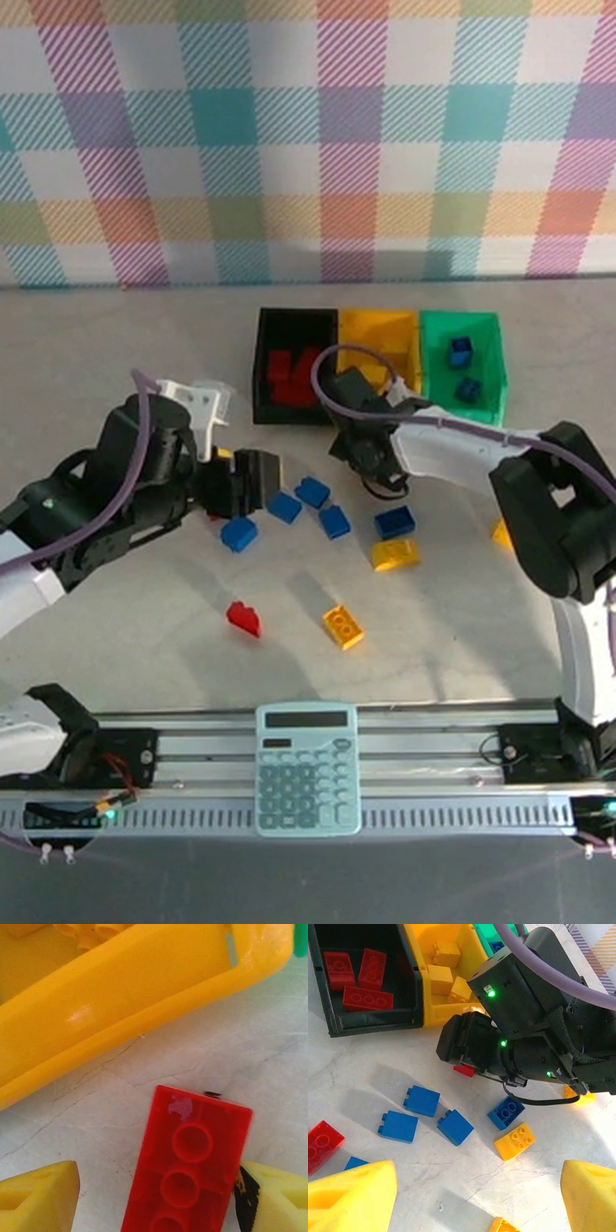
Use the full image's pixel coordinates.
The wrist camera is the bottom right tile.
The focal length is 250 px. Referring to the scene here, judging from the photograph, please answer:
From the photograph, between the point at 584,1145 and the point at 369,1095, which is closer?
the point at 369,1095

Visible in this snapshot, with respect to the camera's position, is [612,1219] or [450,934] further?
[450,934]

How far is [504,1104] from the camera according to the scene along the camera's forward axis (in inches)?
14.66

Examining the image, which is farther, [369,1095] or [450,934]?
[450,934]

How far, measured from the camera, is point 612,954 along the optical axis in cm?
67.7

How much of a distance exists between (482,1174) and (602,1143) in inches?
9.46

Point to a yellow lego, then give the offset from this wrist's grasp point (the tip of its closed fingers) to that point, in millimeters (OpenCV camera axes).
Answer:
(514, 1140), offset (69, 53, 260)

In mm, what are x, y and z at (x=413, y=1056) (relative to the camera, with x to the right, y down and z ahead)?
(-70, -31, 373)

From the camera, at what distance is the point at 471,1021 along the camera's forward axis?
27.9cm

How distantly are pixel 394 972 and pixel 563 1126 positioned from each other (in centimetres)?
37.1

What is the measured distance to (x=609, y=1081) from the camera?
168mm

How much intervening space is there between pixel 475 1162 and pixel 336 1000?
297 mm

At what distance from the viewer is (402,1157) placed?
31.4 centimetres

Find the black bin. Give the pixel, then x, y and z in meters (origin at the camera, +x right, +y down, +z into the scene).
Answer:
[372,1025], at (-0.116, -0.068, 0.334)

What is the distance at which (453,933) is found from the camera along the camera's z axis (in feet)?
1.434

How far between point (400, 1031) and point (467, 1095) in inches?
5.44

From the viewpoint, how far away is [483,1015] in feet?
0.937

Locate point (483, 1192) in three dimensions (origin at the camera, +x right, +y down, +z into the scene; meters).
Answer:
(0.028, 0.151, 0.328)

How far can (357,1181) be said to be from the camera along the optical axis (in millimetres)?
74
